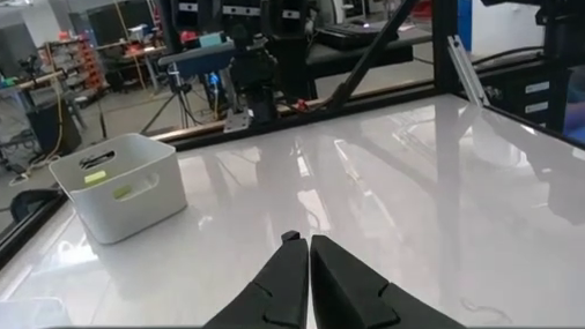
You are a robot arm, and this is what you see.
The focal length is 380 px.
In this photo, does point x=553, y=35 lie less than 100 centimetres from the point the shot was taken from? True or false?

True

In this photo, does point x=278, y=201 lie less than 25 centimetres from the point the shot was taken from? True or false?

False

In this photo, does point x=249, y=161 lie less than 20 centimetres from the point the shot was taken from? True or false?

False

In this photo, does point x=247, y=309 lie less than 12 centimetres from the point the shot was taken from? True or false?

True

In this photo, does point x=82, y=212 lie less than 20 centimetres from the point the shot was taken from? True or false?

False

